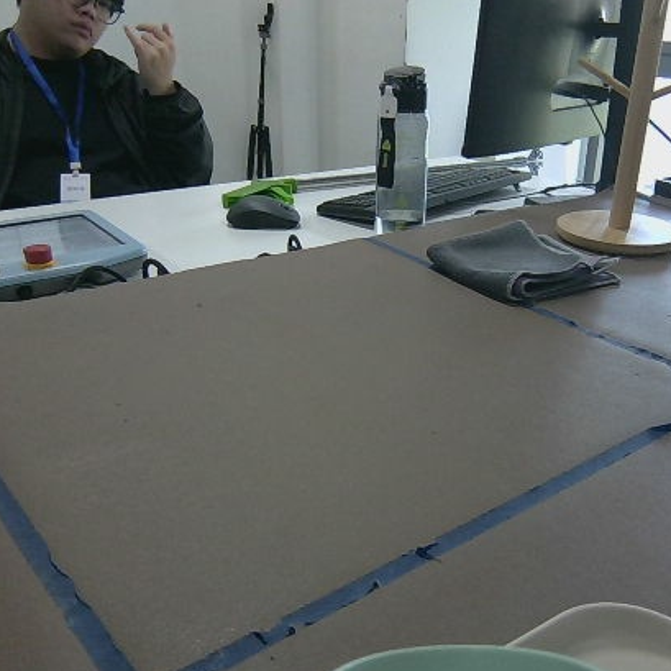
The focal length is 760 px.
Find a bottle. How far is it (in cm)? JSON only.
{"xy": [401, 145], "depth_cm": 98.2}
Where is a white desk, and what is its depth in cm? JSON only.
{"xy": [220, 235], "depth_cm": 109.4}
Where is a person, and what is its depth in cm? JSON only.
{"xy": [45, 110], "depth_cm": 146.3}
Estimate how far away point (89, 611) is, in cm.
29.3
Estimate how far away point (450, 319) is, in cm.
58.1
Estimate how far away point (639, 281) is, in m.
0.684
